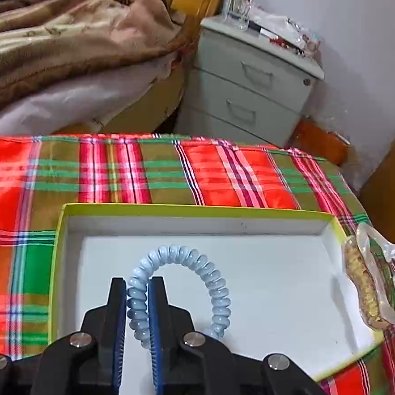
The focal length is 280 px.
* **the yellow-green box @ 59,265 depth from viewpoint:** 6.3 inches
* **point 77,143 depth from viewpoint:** 10.8 inches
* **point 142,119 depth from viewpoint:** 28.2 inches
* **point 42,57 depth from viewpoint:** 15.3 inches
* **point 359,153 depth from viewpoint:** 49.1 inches
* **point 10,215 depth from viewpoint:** 7.4 inches
